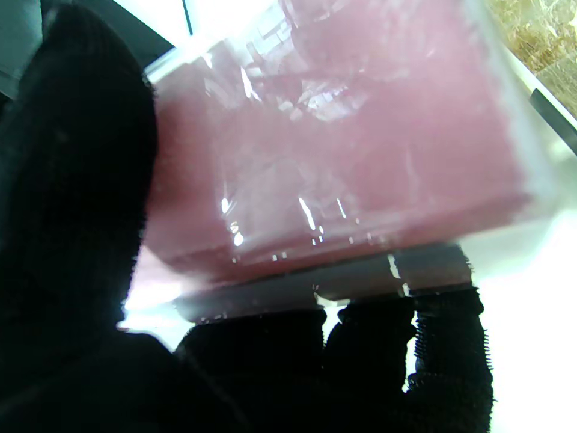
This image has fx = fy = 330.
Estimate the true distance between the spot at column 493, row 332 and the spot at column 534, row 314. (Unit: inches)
2.3 inches
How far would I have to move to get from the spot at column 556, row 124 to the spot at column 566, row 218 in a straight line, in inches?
5.3 inches
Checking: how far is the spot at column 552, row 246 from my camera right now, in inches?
19.1 inches
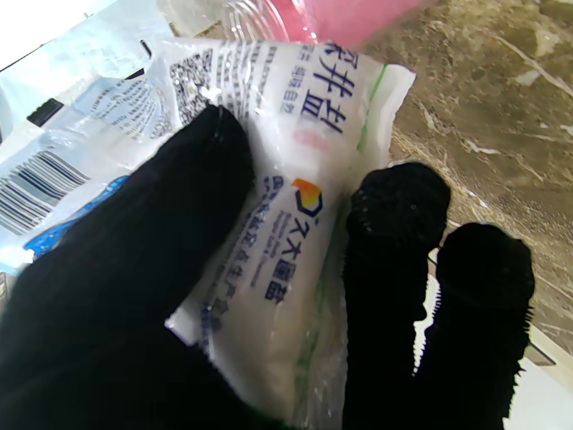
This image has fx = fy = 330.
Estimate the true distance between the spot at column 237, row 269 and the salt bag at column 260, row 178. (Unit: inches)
1.0 inches
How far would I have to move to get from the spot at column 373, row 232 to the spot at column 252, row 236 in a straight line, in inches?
1.1 inches
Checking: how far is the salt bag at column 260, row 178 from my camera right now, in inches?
3.3 inches
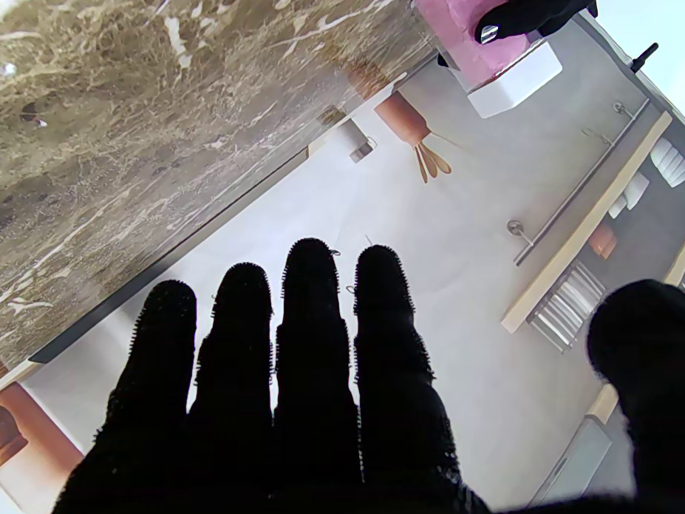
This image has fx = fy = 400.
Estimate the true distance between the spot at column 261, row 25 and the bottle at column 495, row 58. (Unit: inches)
9.7 inches
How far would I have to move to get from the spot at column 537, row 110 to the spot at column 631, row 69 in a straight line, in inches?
12.4 inches
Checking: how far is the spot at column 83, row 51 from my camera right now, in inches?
6.0 inches
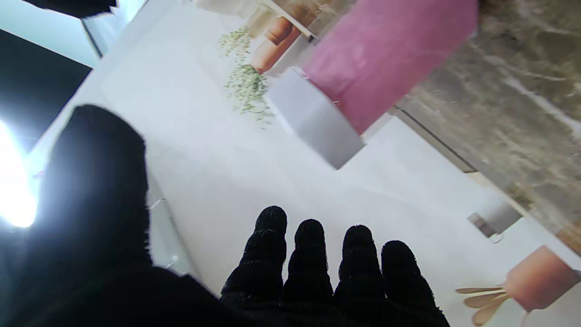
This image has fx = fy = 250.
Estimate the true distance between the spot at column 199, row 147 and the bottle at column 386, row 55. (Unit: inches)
27.5 inches
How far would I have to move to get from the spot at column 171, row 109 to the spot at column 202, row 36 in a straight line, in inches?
10.4 inches
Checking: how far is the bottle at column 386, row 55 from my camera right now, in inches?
5.8 inches
